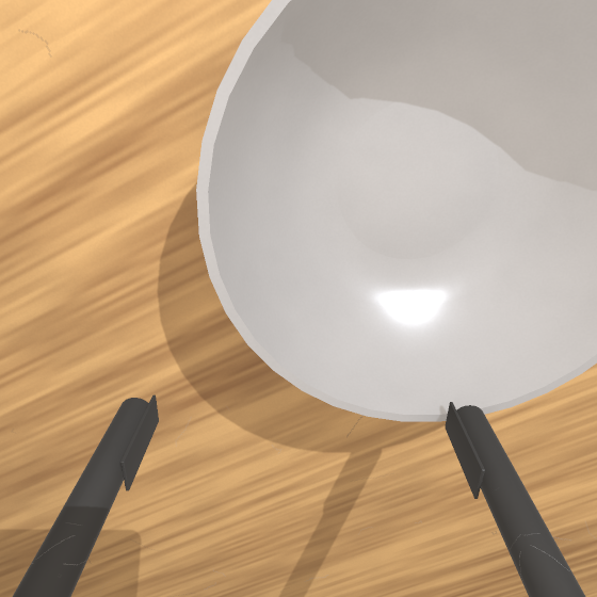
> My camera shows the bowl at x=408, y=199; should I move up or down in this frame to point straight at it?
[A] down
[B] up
[B]
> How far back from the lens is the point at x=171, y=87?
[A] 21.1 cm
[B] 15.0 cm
[B]
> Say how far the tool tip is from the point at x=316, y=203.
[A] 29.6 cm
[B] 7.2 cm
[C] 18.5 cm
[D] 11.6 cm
[B]
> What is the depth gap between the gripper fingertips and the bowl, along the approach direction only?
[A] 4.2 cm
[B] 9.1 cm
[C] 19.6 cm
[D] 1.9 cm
[A]
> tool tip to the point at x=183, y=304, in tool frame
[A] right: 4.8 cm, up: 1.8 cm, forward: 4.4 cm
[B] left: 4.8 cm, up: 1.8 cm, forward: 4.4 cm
[B]
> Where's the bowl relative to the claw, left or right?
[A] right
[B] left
[A]
